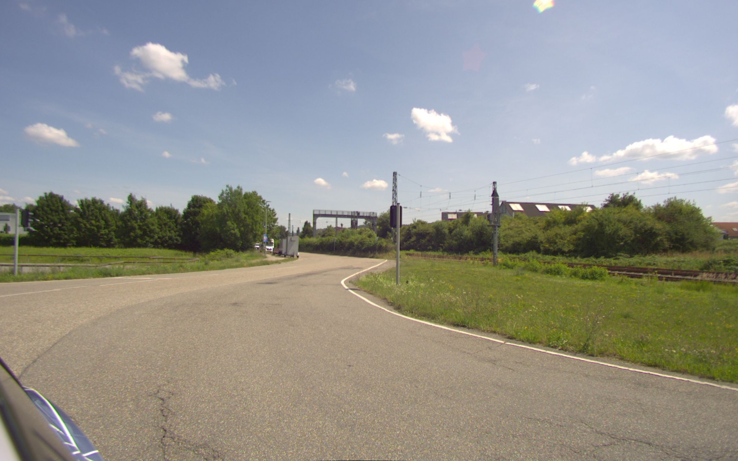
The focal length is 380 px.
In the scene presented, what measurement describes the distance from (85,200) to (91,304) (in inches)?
2948

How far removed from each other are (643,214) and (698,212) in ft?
22.1

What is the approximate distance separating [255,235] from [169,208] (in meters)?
34.5

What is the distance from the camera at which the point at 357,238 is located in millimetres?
53964

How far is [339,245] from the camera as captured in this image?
200ft

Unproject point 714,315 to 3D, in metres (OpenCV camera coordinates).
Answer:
(8.36, 2.01, 9.13)

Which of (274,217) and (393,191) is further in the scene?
(274,217)

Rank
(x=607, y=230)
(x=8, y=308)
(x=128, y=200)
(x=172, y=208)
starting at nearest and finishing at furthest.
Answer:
(x=8, y=308), (x=607, y=230), (x=128, y=200), (x=172, y=208)

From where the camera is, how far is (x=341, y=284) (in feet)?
50.2

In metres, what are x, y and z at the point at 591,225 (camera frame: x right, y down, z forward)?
(26.44, -0.45, 44.37)

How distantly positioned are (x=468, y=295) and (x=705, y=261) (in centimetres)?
3370

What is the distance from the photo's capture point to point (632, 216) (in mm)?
45503

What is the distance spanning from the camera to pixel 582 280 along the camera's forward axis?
22.4m

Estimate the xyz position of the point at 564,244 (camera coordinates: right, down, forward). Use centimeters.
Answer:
(2558, 189, 4875)

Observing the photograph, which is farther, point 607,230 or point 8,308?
point 607,230

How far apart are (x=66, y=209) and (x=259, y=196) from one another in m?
38.9

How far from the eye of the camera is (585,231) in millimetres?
47173

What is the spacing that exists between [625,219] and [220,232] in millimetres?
51189

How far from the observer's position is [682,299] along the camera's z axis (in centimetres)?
1360

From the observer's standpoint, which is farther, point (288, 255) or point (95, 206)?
point (95, 206)

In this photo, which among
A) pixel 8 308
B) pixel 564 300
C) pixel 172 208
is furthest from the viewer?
pixel 172 208

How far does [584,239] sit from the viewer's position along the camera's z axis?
44631 mm

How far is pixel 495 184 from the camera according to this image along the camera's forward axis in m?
54.3
